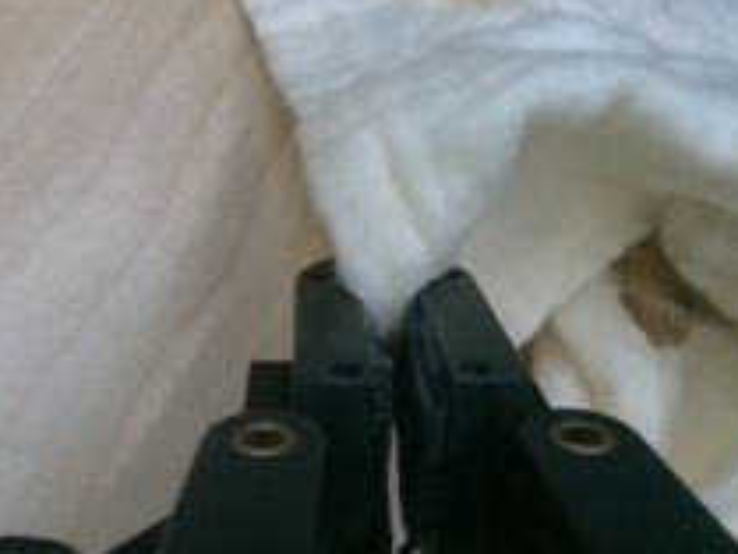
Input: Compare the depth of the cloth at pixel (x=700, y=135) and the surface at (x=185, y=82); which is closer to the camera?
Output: the cloth at pixel (x=700, y=135)
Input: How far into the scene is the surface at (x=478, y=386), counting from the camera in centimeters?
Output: approximately 7.8 centimetres
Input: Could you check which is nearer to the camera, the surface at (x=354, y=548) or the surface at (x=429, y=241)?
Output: the surface at (x=354, y=548)
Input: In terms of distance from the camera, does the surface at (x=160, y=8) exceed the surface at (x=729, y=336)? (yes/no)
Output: yes
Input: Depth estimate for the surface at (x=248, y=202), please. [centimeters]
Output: approximately 12.9 centimetres
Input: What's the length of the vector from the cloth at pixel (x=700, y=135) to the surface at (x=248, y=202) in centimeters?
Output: approximately 6.8 centimetres
